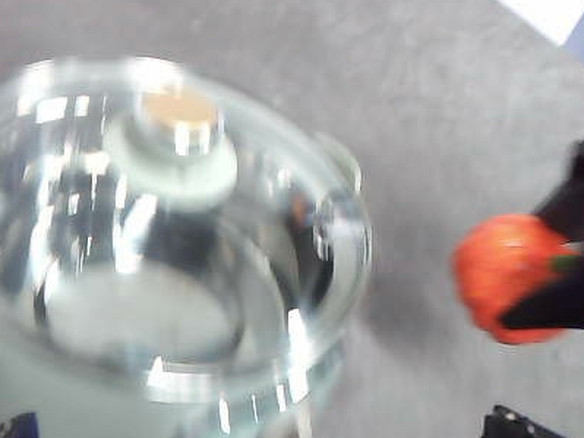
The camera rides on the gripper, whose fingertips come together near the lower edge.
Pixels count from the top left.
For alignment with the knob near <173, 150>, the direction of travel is left.
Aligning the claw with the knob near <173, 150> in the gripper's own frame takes 2 in to the left and 1 in up.
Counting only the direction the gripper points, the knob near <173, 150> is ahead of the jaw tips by 8 in.
